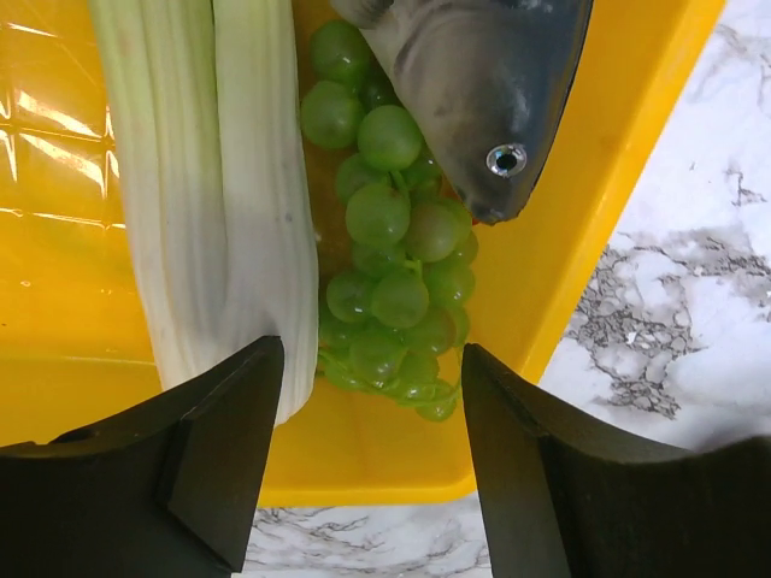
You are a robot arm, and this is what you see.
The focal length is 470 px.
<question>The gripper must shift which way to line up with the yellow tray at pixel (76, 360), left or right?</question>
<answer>In this image, the yellow tray at pixel (76, 360) sits on the gripper's left.</answer>
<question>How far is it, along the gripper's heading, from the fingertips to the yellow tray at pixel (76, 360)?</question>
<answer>The forward offset of the yellow tray at pixel (76, 360) from the gripper's fingertips along the gripper's axis is 1.7 centimetres.</answer>
